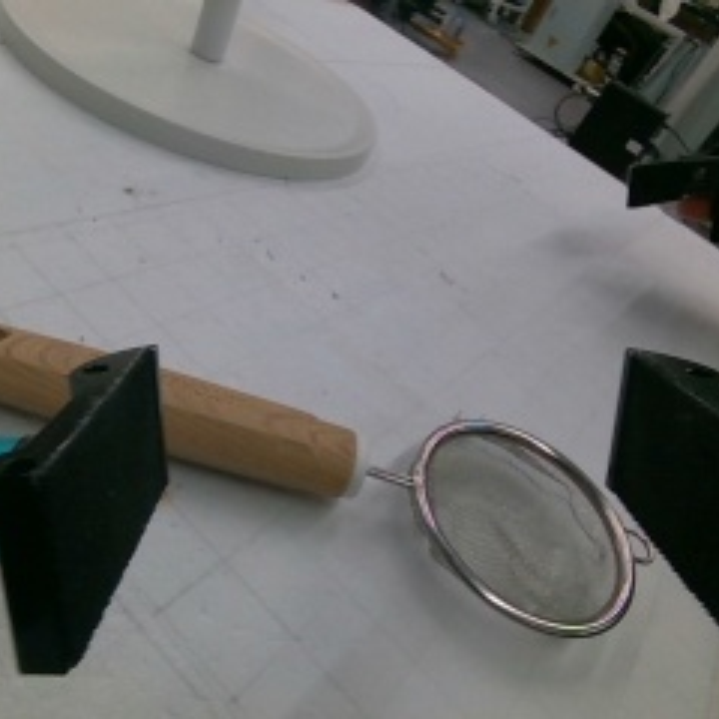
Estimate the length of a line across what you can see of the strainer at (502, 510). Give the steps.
Real size ≈ 7.2 cm
Endpoints: (429, 437), (614, 621)
Apparent size = √((614 - 429)² + (621 - 437)²) = 261 px
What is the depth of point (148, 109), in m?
0.282
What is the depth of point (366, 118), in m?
0.400
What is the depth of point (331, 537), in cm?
17.0
